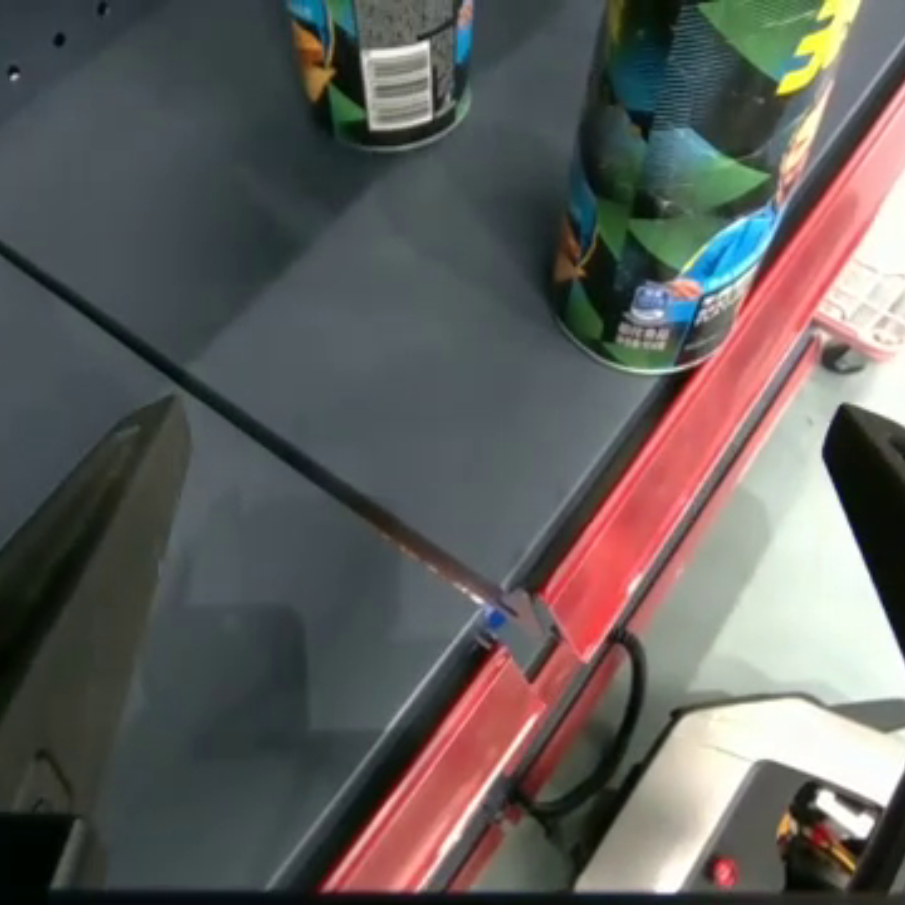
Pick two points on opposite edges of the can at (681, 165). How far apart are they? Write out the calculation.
True span: about 5.9 cm
Endpoints: (579, 132), (784, 199)
Span in the image = sqrt((784 - 579)^2 + (199 - 132)^2) = 216 px
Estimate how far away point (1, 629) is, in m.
0.08
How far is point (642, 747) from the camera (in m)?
1.07
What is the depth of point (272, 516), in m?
0.26
